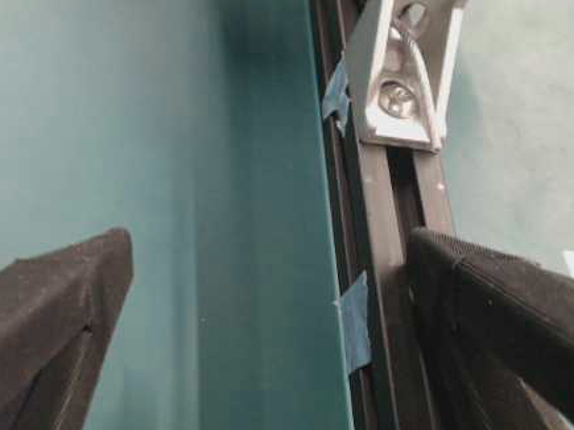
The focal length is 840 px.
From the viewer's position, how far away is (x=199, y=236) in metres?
0.20

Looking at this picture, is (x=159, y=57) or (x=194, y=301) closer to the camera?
(x=194, y=301)

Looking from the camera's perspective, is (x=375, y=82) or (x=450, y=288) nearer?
(x=450, y=288)

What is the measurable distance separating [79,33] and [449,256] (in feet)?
0.42

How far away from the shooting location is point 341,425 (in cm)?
18.1

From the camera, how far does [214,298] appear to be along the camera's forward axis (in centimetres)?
19.0

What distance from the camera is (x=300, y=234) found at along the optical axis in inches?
8.20

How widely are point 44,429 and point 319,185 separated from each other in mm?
110

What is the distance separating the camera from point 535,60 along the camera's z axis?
279 millimetres

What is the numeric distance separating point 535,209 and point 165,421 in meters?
0.12

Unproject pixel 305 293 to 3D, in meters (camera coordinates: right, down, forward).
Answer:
(0.004, 0.019, 0.198)

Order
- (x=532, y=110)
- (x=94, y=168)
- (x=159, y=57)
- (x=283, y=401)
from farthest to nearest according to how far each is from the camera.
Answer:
1. (x=532, y=110)
2. (x=159, y=57)
3. (x=94, y=168)
4. (x=283, y=401)

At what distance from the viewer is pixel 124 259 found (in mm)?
160

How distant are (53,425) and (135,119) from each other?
103mm

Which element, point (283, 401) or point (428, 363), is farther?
point (283, 401)

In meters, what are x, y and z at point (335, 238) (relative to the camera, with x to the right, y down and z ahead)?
(0.011, 0.005, 0.188)

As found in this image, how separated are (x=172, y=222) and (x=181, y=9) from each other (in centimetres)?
7.7

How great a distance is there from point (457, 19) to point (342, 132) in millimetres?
35

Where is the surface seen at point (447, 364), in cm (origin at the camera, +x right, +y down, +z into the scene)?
(2.9, 2.7, 15.1)

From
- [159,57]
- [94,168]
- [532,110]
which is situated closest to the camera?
[94,168]

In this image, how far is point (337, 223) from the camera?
188 millimetres

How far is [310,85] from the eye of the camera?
0.24 metres

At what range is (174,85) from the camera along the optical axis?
22.6 cm
